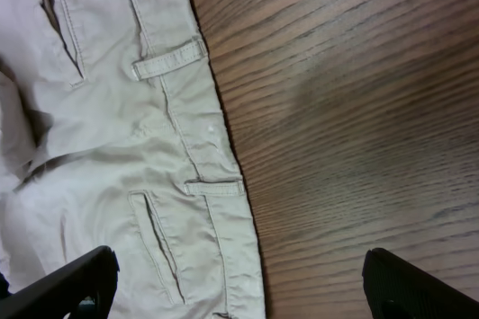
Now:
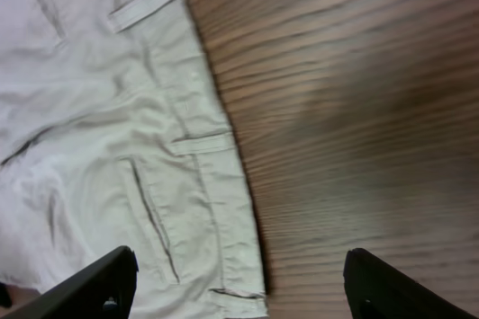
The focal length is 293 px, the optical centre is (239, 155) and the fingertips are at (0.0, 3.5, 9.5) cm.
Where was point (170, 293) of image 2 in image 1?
[176, 311]
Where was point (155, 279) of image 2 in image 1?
[162, 299]
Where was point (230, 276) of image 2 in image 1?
[234, 303]
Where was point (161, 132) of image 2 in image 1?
[173, 171]
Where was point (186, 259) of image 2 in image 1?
[192, 283]
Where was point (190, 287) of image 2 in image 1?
[194, 308]
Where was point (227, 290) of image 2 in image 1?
[230, 315]
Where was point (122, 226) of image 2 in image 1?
[132, 250]
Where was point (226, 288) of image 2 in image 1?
[229, 313]
